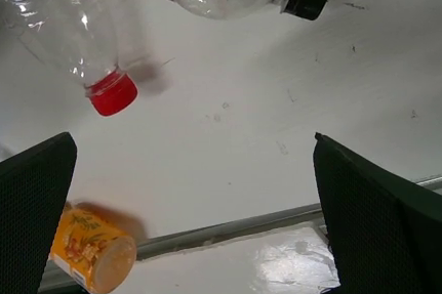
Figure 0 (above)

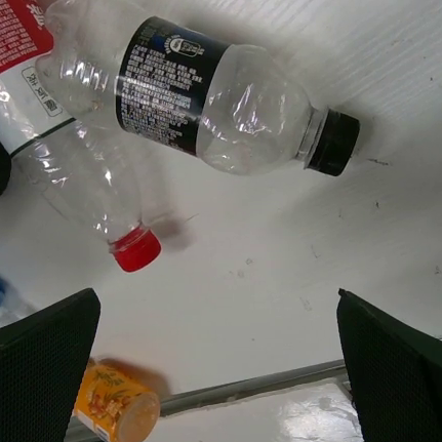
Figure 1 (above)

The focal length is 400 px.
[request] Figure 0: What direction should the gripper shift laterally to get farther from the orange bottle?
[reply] right
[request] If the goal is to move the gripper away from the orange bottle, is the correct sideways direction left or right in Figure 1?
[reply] right
